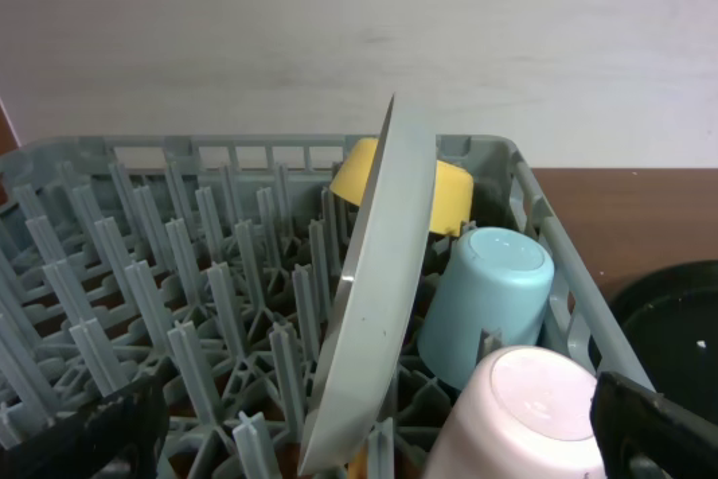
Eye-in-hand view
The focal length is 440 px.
Are my finger tips less than 70 cm off from the black tray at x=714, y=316?
yep
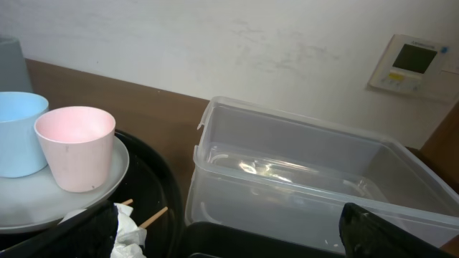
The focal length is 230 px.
Are my finger tips less than 19 cm off from the pink cup at x=74, y=128?
nope
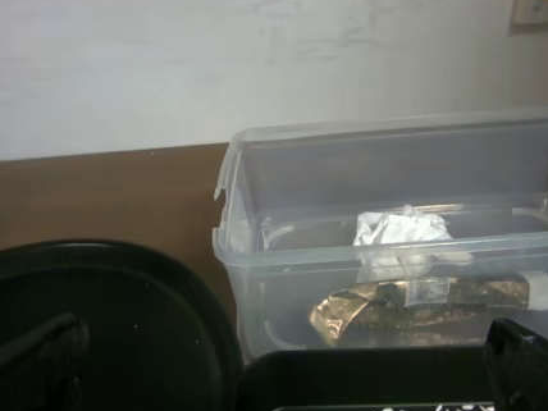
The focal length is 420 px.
Are my finger tips less than 16 cm off from the white tissue at x=410, y=225?
nope
